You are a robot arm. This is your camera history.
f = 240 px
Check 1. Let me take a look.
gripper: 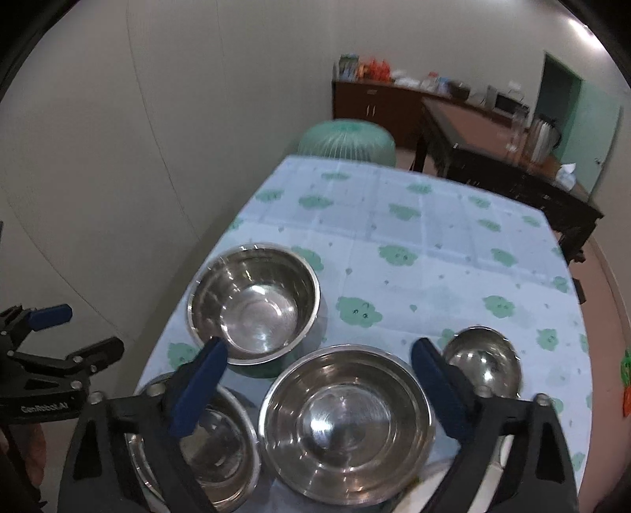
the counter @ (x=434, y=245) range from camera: 16.1 in
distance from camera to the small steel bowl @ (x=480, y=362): 9.4 in
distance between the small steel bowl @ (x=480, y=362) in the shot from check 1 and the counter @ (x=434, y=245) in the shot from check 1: 9.3 in
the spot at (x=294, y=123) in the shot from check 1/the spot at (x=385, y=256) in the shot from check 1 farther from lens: the spot at (x=294, y=123) in the shot from check 1
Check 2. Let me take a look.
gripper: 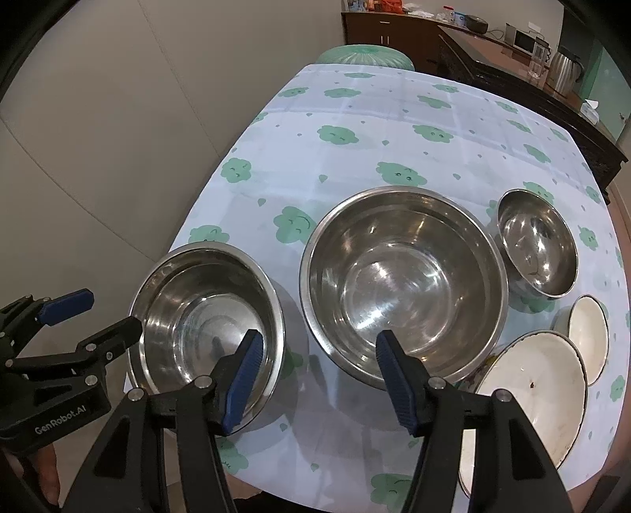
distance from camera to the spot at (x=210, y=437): 2.1 in
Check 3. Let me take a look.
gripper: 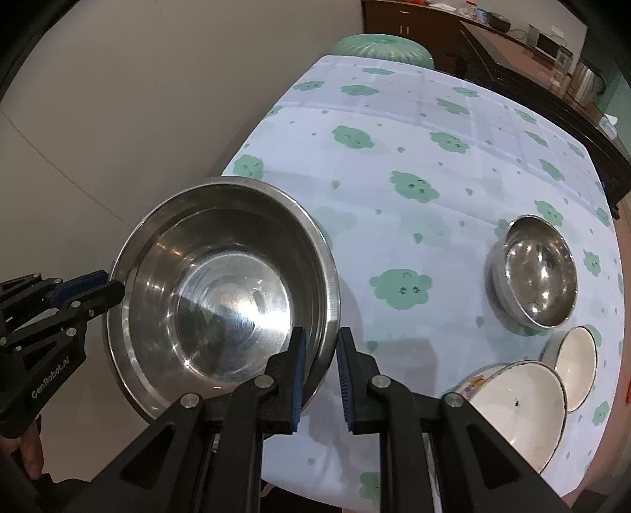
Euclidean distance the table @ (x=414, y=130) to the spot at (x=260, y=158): 9.7 in
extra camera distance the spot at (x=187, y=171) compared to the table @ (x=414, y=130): 8.7 in
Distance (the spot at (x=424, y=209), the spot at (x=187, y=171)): 22.8 in
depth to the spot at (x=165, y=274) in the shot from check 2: 8.5 in
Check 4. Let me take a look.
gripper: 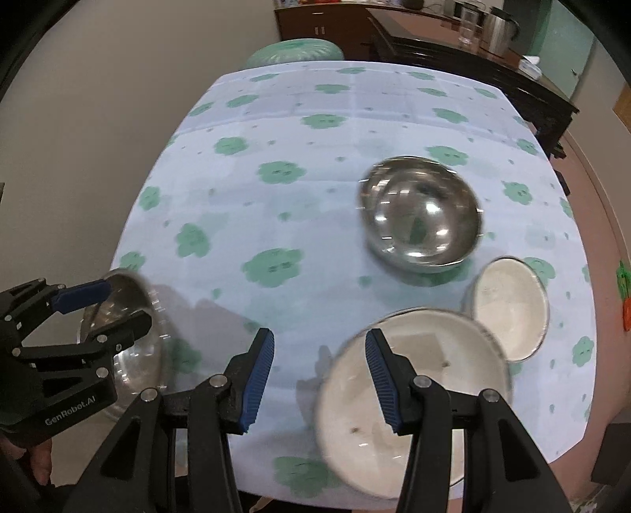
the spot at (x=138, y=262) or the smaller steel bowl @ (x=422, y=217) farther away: the spot at (x=138, y=262)
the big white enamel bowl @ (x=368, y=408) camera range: 7.9 in
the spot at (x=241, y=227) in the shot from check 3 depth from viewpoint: 6.8 in
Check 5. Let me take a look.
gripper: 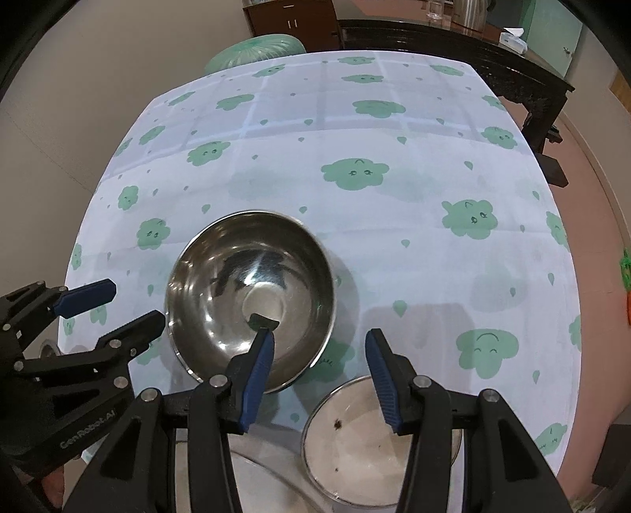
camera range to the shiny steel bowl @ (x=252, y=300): 7.2 in
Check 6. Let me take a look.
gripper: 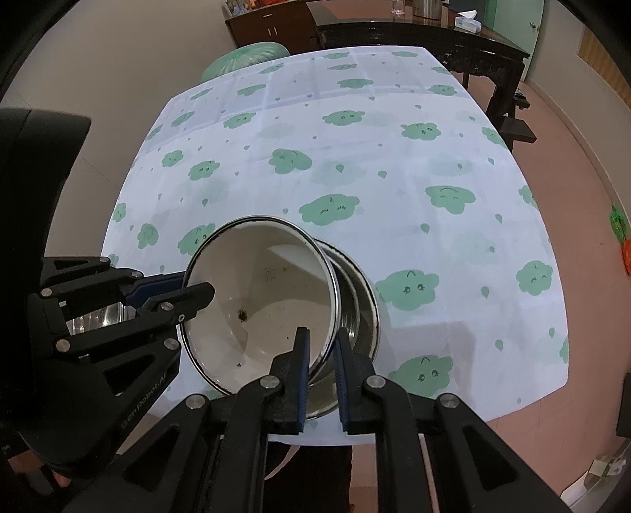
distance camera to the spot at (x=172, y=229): 13.1 in
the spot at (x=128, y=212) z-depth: 14.8 in
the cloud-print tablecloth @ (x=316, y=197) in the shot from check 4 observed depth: 11.2 in
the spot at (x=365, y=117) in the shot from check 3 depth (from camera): 13.3 in
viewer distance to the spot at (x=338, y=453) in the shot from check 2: 6.9 in
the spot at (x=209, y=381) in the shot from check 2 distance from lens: 3.0 in
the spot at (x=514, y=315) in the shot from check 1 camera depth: 12.1 in
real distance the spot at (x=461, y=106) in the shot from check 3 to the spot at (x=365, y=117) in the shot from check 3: 8.5 in
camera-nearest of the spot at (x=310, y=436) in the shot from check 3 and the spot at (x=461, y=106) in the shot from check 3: the spot at (x=310, y=436) in the shot from check 3
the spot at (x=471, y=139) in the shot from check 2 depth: 11.9 in
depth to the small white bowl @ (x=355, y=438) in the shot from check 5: 6.4 in
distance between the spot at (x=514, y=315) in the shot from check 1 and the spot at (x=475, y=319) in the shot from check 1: 3.6 in
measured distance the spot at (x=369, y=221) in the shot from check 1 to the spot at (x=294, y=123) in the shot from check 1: 48.2 in
